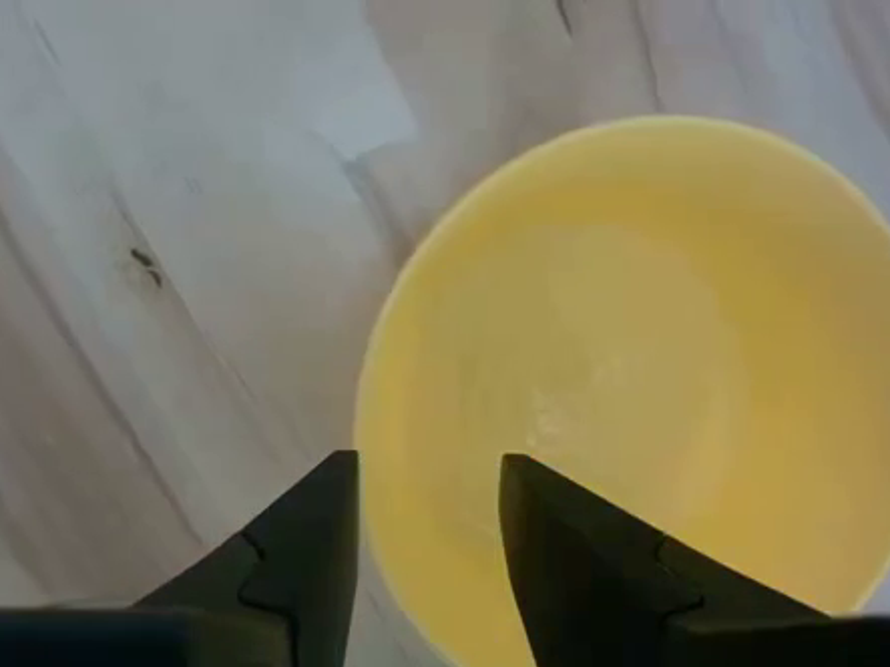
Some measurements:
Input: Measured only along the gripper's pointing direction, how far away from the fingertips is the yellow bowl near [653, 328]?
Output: About 7.1cm.
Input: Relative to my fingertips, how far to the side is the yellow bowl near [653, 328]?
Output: Probably 6.4cm right.
